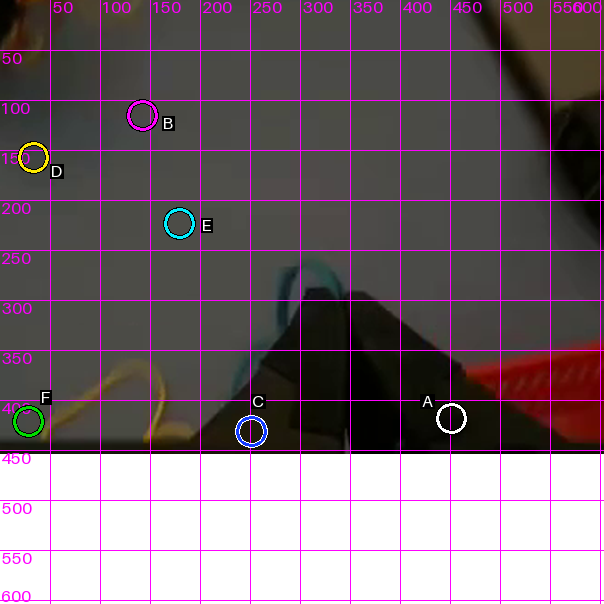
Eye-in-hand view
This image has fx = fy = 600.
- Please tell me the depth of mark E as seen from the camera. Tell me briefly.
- It's 35.9 centimetres away.
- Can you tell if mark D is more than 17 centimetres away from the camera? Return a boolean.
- true
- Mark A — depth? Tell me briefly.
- Somewhere near 6.3 centimetres.
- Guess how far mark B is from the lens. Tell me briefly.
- 40.6 centimetres from the camera.
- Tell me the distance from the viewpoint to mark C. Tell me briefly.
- Close to 6.0 centimetres.
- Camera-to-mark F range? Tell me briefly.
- Roughly 30.4 centimetres.
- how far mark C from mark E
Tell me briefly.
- About 30.8 centimetres apart.
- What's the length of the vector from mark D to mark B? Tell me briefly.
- Somewhere around 7.7 centimetres.
